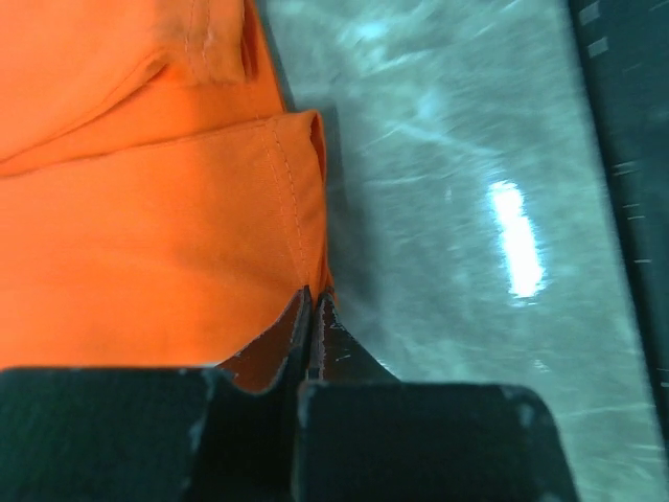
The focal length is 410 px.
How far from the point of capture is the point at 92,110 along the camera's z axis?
0.519 feet

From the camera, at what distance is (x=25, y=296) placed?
18.2cm

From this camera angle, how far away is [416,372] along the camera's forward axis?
0.164 meters

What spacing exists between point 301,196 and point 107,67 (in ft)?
0.292

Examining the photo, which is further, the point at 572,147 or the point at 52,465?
the point at 572,147

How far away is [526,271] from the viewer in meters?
0.150

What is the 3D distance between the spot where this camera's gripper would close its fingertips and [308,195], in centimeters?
4.0

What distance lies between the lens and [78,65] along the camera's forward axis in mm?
159

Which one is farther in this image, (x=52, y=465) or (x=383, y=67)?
(x=383, y=67)

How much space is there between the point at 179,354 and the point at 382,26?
0.154 m

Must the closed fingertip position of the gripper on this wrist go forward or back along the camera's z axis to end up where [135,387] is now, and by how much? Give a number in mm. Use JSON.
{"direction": "back", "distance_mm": 116}

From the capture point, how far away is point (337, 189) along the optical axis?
157 millimetres

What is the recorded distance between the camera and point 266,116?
15.4 cm

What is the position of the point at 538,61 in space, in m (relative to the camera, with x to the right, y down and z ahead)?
(0.070, -0.065, 0.137)

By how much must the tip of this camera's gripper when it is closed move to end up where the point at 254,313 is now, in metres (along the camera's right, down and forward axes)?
(-0.026, 0.006, 0.017)

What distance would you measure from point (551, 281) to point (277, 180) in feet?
0.354

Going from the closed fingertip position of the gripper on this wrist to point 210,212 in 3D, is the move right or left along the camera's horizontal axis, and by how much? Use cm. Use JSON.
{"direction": "left", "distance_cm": 4.2}

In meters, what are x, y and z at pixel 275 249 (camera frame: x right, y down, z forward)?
(-0.022, -0.002, 0.159)

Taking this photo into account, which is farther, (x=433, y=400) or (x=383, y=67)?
(x=383, y=67)

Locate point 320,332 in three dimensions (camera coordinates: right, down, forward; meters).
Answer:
(-0.003, 0.020, 0.104)

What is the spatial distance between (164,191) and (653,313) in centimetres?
18.7

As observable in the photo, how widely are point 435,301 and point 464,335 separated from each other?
0.057ft

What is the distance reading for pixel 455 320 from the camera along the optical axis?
6.20 inches

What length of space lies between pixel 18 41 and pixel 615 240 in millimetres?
241

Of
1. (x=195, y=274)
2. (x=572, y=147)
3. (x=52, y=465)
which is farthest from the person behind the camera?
(x=195, y=274)

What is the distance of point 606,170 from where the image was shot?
13.9cm

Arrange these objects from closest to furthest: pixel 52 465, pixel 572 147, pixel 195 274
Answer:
pixel 52 465 < pixel 572 147 < pixel 195 274
